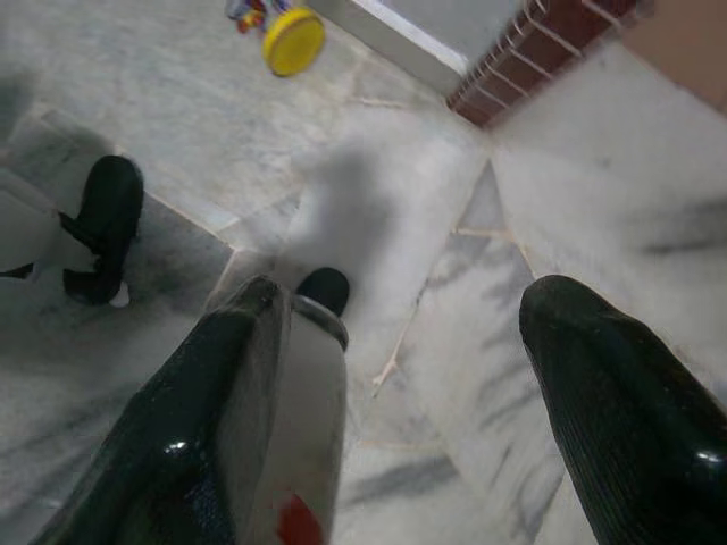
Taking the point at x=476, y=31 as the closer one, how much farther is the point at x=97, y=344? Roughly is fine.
Approximately 14 centimeters.
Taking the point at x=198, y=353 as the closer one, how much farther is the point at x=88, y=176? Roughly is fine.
Approximately 54 centimeters.
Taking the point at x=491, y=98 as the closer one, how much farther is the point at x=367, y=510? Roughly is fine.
Approximately 14 centimeters.
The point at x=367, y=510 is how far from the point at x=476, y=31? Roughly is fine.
Approximately 63 centimeters.
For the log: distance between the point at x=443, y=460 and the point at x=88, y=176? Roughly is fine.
Approximately 63 centimeters.
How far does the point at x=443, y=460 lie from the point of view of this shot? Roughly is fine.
Approximately 66 centimeters.
